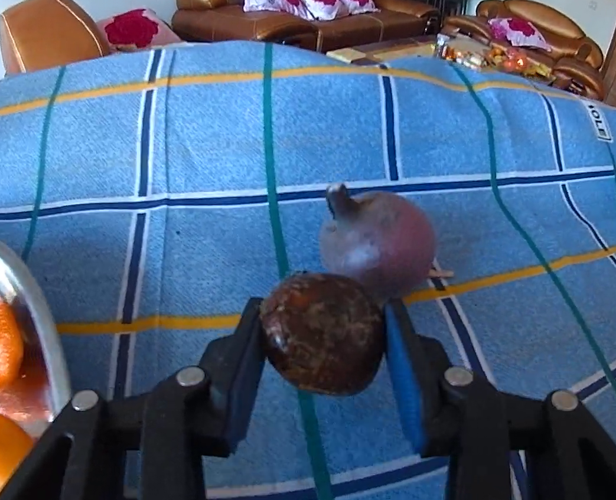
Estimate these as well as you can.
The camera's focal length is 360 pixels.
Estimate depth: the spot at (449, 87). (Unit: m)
The spot at (449, 87) appears at a camera distance of 0.234 metres.
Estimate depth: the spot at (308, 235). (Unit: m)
The spot at (308, 235) appears at a camera distance of 0.197 metres.
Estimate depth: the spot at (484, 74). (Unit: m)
The spot at (484, 74) appears at a camera distance of 0.246 metres.
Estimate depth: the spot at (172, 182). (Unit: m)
The spot at (172, 182) appears at a camera distance of 0.204 metres.
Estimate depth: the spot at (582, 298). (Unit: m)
The spot at (582, 298) appears at a camera distance of 0.172 metres.
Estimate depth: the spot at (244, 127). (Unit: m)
The spot at (244, 127) appears at a camera distance of 0.208 metres.
